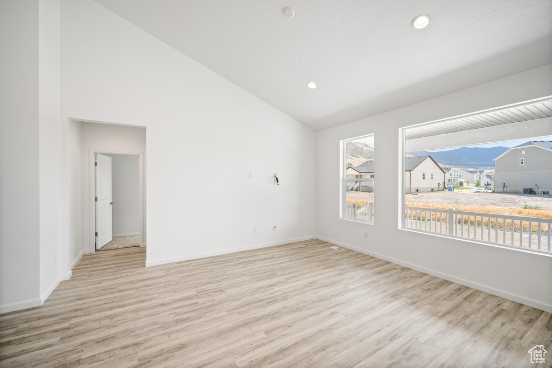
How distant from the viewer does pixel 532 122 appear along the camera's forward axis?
269 centimetres

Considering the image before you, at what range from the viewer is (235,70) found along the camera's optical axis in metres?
4.10

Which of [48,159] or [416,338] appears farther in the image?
[48,159]

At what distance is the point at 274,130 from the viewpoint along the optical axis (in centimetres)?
505

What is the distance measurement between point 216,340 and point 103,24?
4.68 m

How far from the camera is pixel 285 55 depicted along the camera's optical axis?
3361 millimetres

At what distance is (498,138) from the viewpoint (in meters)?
2.94

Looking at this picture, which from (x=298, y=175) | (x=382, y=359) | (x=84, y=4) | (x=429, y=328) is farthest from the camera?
(x=298, y=175)

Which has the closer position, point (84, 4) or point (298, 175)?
point (84, 4)

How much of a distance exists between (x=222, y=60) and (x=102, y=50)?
1.82 m

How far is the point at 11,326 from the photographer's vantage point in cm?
214

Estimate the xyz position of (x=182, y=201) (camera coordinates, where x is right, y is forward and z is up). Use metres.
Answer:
(-1.70, 4.01, -0.31)

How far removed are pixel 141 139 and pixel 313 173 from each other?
4.04 m

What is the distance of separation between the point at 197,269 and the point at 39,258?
187cm

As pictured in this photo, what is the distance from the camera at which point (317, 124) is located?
525cm

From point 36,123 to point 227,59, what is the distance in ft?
8.96

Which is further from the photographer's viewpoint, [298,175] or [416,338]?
[298,175]

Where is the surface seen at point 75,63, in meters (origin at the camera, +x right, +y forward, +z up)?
(-2.95, 3.26, 1.78)

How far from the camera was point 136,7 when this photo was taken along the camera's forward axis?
3.25 metres

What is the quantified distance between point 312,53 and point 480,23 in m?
1.82

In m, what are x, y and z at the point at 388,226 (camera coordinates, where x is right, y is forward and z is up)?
(2.03, 3.98, -0.77)

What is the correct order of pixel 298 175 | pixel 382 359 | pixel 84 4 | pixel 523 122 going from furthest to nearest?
1. pixel 298 175
2. pixel 84 4
3. pixel 523 122
4. pixel 382 359

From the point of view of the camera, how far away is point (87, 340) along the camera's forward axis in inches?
76.9
